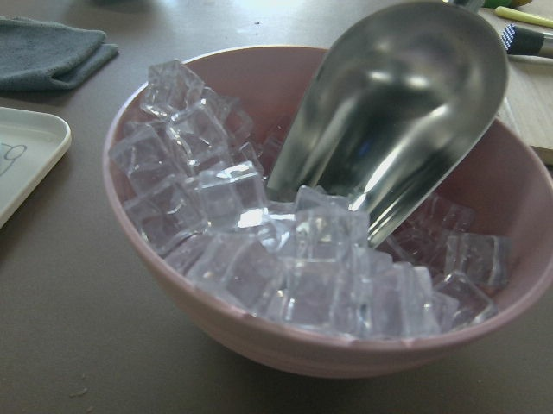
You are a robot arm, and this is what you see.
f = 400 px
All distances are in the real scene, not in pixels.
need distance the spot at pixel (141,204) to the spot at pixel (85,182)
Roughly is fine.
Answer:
Roughly 149 mm.
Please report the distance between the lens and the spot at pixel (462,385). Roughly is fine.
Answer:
209 mm from the camera.
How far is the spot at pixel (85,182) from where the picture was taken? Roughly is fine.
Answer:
Somewhere near 294 mm.
